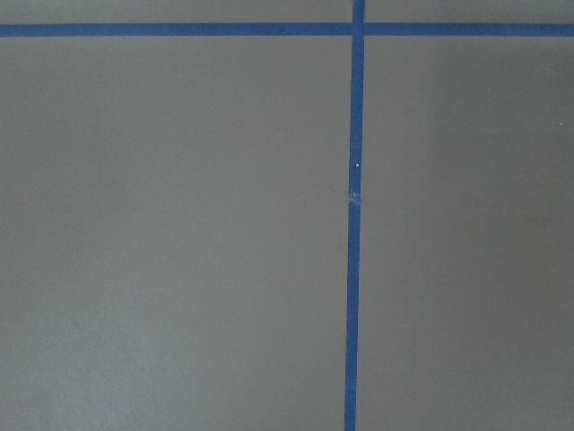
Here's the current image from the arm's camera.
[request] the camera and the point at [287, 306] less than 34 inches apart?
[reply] Yes.
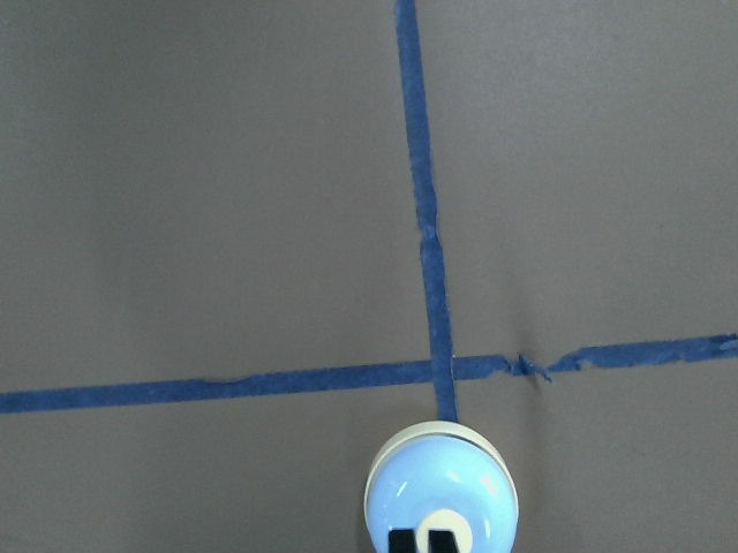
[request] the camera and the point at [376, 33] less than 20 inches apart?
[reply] Yes.
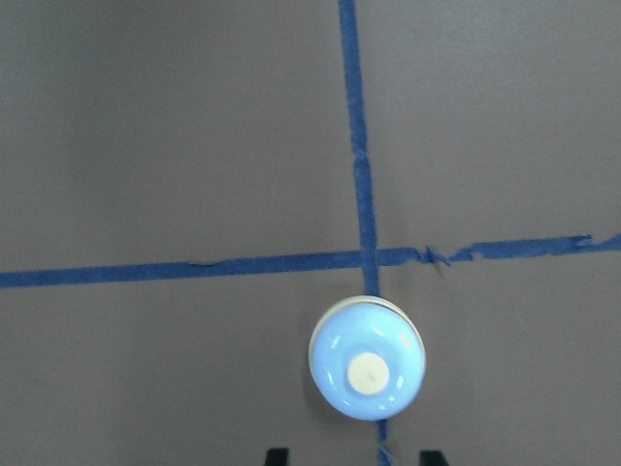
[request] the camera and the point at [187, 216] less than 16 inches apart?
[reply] Yes.
